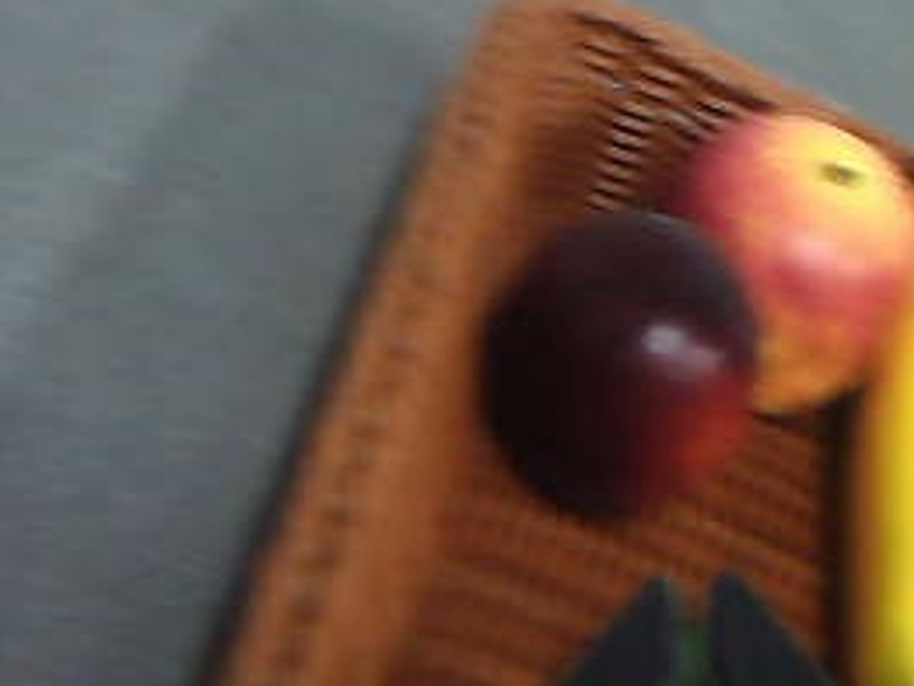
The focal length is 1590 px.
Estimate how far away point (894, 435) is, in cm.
38.2
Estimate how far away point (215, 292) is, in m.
0.36
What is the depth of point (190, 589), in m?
0.31
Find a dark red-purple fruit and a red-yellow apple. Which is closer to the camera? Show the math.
Dark red-purple fruit: at (618, 344), depth ≈ 33.3 cm
Red-yellow apple: at (814, 215), depth ≈ 38.0 cm
Depths: 33.3 < 38.0
Answer: dark red-purple fruit
